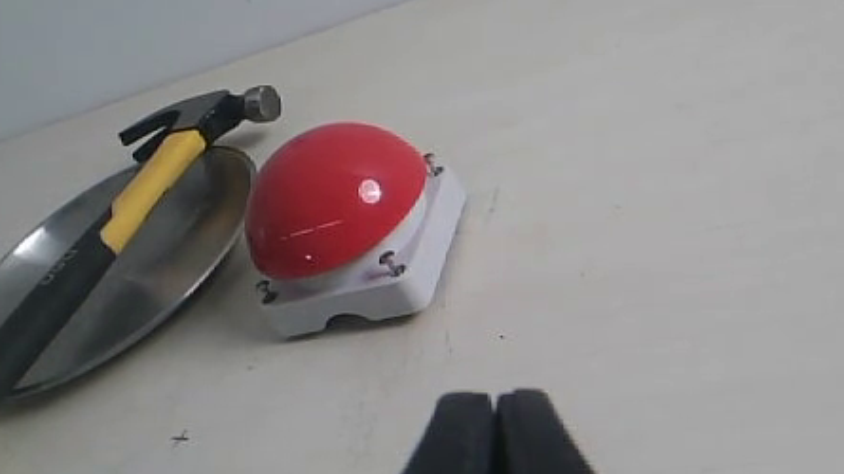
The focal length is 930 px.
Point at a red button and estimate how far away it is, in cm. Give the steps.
Position in the image: (338, 188)
Edge pixels: (257, 267), (392, 133)
Apparent size = sqrt((392 - 257)**2 + (267 - 133)**2) = 190 px
Real size ~ 8.8 cm
Depth = focal length * real size / apparent size = 930 * 8.8 / 190 = 43.1 cm
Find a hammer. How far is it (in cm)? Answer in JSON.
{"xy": [186, 127], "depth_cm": 57.7}
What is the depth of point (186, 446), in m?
0.42
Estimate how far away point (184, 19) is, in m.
0.77
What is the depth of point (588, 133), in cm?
47.8
